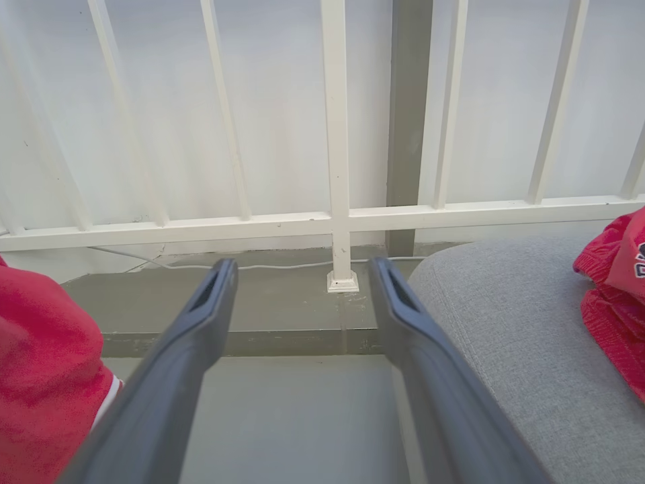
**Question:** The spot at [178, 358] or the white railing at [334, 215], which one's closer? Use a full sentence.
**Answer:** Looking at the white railing at [334, 215] and the spot at [178, 358], what sits nearer the lens is the spot at [178, 358].

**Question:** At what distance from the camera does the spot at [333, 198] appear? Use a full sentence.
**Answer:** Looking through the camera, the spot at [333, 198] is about 678 mm away.

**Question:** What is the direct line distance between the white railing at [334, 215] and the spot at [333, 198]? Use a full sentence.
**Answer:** The spot at [333, 198] lies at a distance from the white railing at [334, 215] of about 37 mm.

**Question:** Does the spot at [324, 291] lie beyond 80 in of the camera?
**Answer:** No.

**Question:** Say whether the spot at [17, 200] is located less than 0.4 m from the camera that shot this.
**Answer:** No.

